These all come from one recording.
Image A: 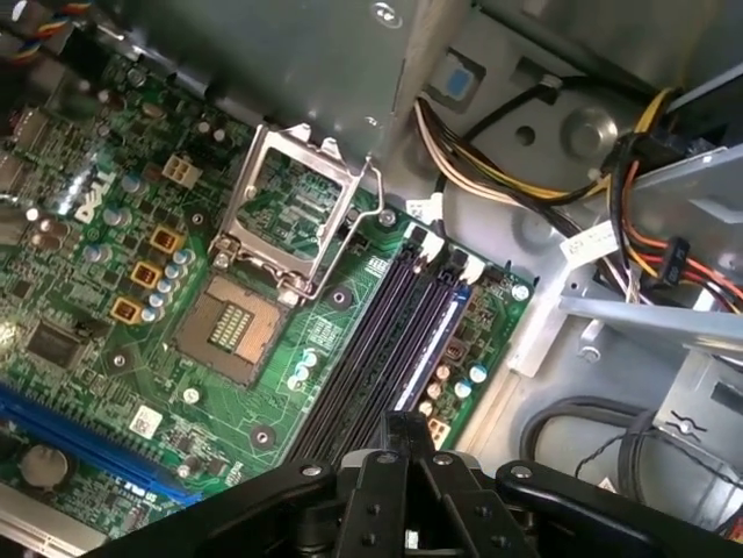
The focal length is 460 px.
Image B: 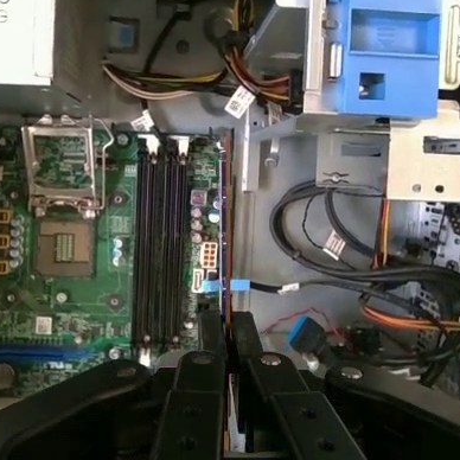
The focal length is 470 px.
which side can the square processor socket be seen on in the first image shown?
left
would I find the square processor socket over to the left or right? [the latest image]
left
